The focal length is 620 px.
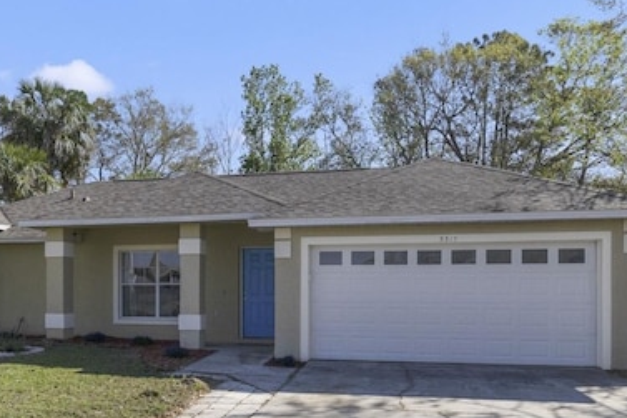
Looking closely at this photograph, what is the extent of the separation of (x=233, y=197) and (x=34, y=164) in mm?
14132

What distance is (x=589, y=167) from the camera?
75.9 ft

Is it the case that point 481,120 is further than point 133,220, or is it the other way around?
point 481,120

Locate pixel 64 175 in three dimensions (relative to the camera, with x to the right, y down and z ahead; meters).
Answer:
(-10.60, -1.39, 26.37)

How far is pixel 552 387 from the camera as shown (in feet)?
27.8

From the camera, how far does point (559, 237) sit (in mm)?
10060

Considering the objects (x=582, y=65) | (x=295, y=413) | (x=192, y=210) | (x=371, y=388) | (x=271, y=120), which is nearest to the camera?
(x=295, y=413)

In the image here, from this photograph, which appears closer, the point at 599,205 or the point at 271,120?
the point at 599,205

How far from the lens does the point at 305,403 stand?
7.50m

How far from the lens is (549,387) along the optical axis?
27.8 feet

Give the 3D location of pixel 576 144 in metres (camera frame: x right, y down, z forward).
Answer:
(9.64, -2.36, 23.04)

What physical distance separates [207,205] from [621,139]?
16033mm

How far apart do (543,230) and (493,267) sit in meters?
0.98

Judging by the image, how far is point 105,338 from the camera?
13192 mm

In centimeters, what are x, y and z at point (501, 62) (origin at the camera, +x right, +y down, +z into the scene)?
(766, -594, 2576)

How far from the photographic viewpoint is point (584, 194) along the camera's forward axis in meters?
10.5

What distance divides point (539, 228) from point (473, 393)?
11.0 ft

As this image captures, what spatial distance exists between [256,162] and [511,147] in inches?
433

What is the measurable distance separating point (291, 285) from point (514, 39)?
19.7 m

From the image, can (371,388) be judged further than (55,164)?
No

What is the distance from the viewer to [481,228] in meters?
10.2

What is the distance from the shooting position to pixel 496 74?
25922mm

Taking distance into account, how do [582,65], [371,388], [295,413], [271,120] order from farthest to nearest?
[271,120]
[582,65]
[371,388]
[295,413]
